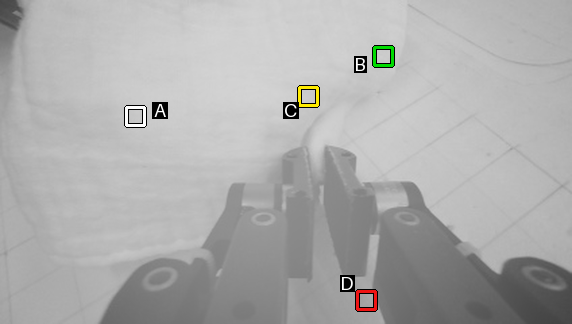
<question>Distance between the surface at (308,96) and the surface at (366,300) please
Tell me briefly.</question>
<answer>About 73 mm apart.</answer>
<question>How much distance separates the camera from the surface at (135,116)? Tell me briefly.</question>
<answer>The depth is 98 mm.</answer>
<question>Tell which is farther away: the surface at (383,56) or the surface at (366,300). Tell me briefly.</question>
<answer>It's the surface at (383,56).</answer>
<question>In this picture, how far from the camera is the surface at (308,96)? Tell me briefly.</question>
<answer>109 mm or so.</answer>
